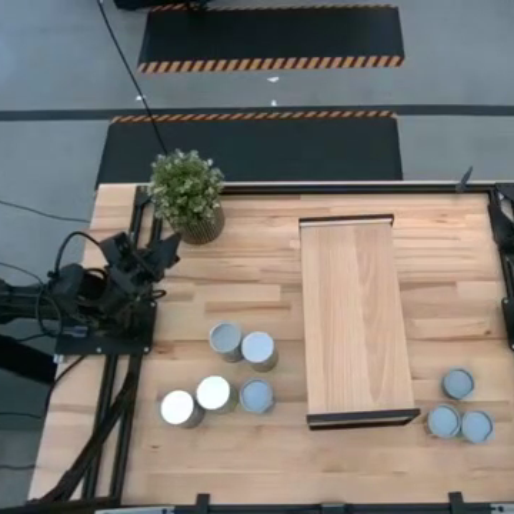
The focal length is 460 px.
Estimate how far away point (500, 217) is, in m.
0.822
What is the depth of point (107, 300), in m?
0.813
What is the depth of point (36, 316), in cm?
91.5
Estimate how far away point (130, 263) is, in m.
0.779
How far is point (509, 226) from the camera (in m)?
0.821
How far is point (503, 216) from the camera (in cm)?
82.0
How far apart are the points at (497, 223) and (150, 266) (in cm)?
62.0
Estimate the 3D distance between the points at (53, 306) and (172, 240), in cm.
28.3
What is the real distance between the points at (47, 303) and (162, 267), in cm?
25.9
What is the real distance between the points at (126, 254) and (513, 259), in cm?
67.3
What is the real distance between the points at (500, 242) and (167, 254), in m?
0.590
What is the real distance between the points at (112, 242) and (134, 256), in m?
0.055
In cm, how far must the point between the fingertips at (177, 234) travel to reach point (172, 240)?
1.5
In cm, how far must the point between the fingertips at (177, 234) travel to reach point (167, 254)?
3.9
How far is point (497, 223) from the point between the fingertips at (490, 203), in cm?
4.0
